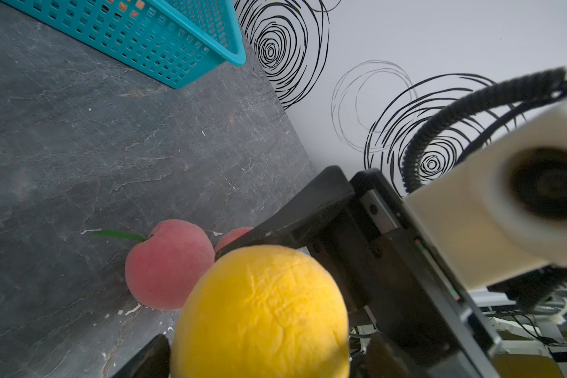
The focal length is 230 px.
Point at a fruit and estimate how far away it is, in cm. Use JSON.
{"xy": [262, 332], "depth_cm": 7.5}
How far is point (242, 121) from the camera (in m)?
0.45
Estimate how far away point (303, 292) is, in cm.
8.4
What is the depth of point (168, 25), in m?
0.25
